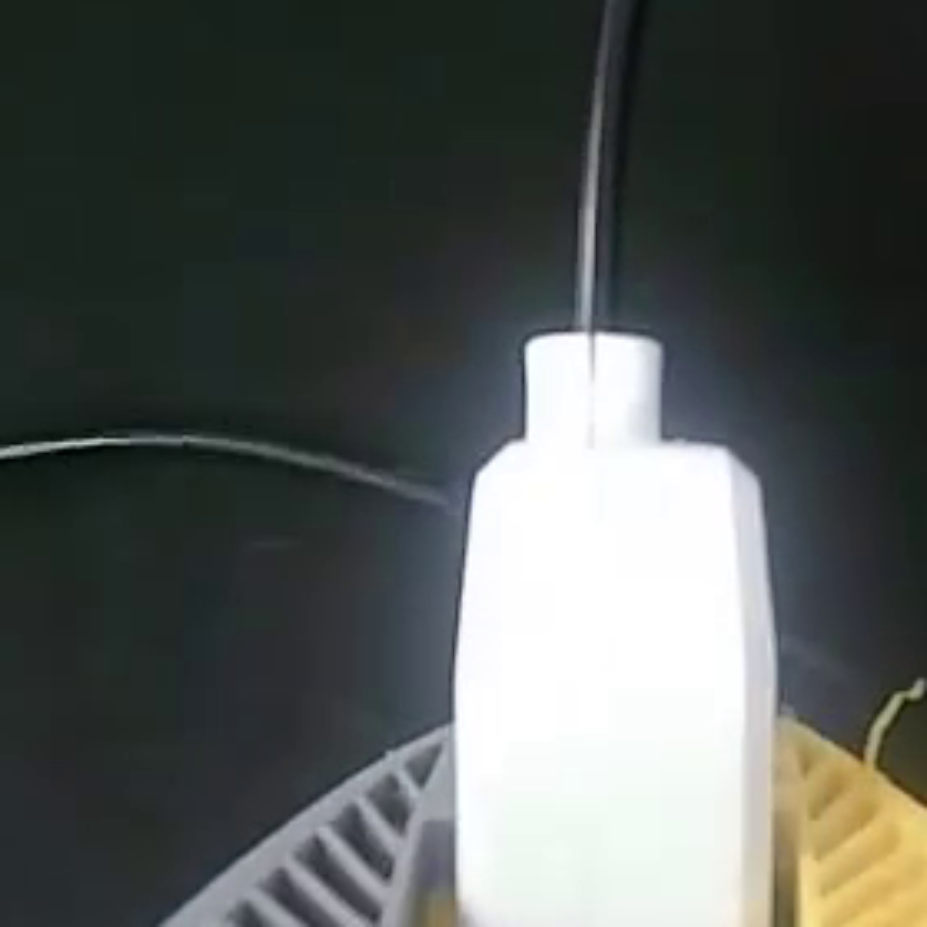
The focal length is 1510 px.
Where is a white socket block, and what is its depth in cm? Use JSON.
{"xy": [616, 632], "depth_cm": 11.0}
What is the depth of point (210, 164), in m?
0.21
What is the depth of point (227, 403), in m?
0.20
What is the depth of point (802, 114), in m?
0.20
